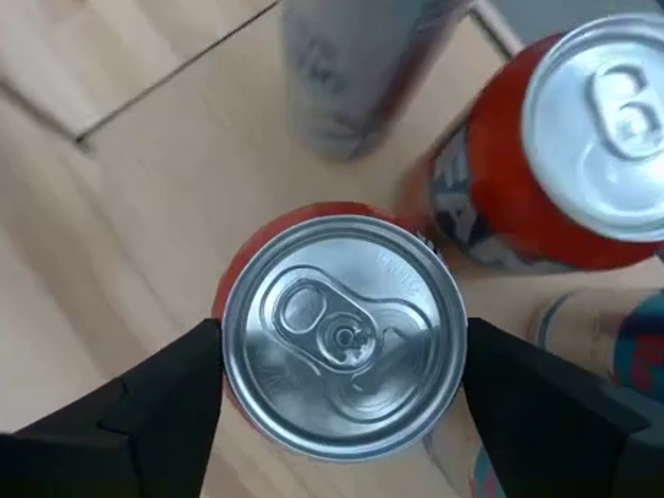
After the wrist spins the camera 360 degrees about its viewing axis, where does the orange-red canned beverage near (x=593, y=160) appear, right or left?
A: left B: right
=> B
If I drag the orange-red canned beverage near (x=593, y=160) straight toward the white can near (x=363, y=39), which way does it move in the image, left or right?
A: left B: right
=> A
